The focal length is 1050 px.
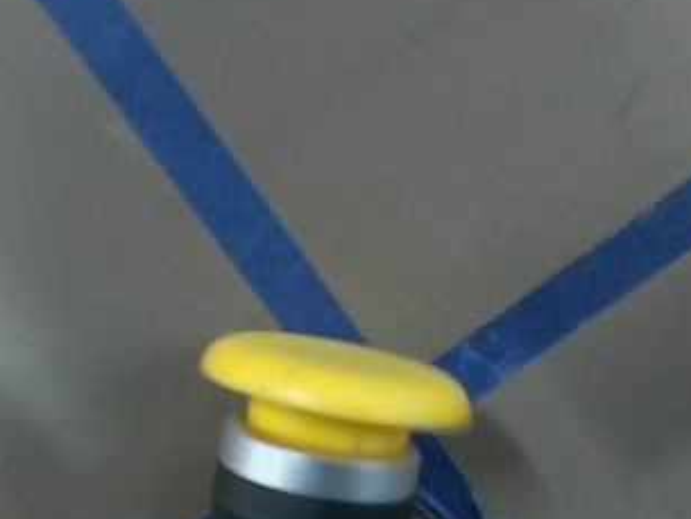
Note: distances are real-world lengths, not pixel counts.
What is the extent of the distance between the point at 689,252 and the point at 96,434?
0.101 meters

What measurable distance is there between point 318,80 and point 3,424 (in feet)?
0.240

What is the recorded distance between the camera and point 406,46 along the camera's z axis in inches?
6.52

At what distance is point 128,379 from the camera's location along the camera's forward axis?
16.5cm

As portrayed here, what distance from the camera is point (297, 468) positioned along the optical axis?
0.463ft

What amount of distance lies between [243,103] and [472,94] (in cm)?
3.6

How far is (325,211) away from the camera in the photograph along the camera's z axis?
0.167m

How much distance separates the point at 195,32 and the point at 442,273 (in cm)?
5.4

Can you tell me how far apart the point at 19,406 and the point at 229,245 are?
4.2 centimetres

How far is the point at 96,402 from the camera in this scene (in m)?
0.165

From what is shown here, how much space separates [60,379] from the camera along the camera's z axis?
0.164 metres

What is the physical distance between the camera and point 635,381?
17.6cm

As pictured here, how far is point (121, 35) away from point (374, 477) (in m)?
0.076

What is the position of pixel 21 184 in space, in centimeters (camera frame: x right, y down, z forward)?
(-4.9, -1.1, 16.0)

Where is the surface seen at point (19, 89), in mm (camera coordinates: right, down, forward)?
(-49, -25, 159)

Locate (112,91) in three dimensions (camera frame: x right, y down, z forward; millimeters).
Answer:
(-35, -25, 161)

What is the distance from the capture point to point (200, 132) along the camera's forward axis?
0.163 metres

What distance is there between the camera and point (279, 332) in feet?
0.549
